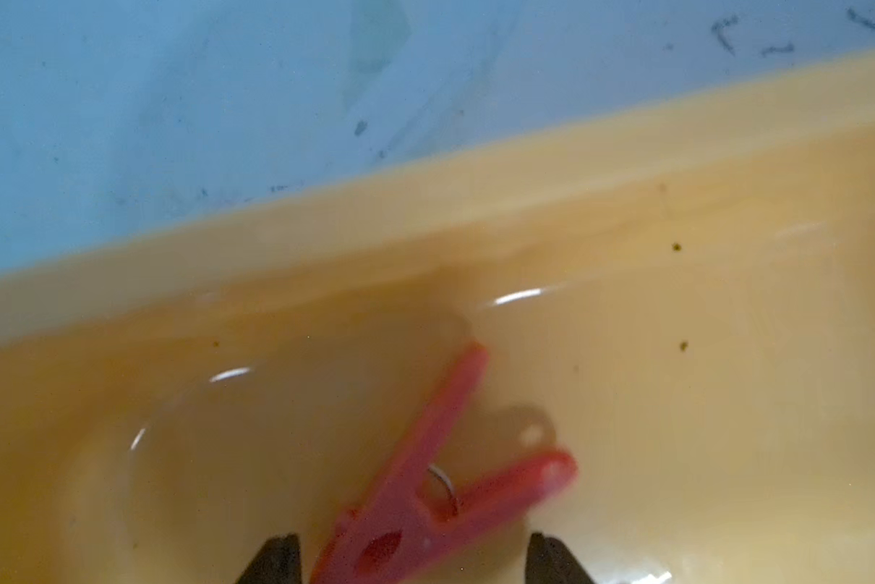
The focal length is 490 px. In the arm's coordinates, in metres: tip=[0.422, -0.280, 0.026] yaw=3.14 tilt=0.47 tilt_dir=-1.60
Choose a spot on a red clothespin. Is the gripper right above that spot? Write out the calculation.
Red clothespin: at (401, 531)
Spot straight below the gripper: (414, 534)
Gap right in the picture ~ -0.002 m
Gap up in the picture ~ 0.001 m
Picture right, in the arm's axes = (cos(yaw), sin(yaw)) = (cos(3.14), sin(3.14)) = (-1.000, 0.002)
Picture up, in the arm's axes = (-sin(yaw), cos(yaw)) = (-0.002, -1.000)
Move = gap right * picture right + gap up * picture up = -0.002 * (-1.000, 0.002) + 0.001 * (-0.002, -1.000) = (0.002, -0.001) m
Goal = tip + move = (0.422, -0.280) + (0.002, -0.001) = (0.424, -0.281) m
Distance to move = sqrt(0.002**2 + (-0.001)**2) = 0.002 m
Lined up (within 0.02 m)? 0.002 < 0.02, so yes
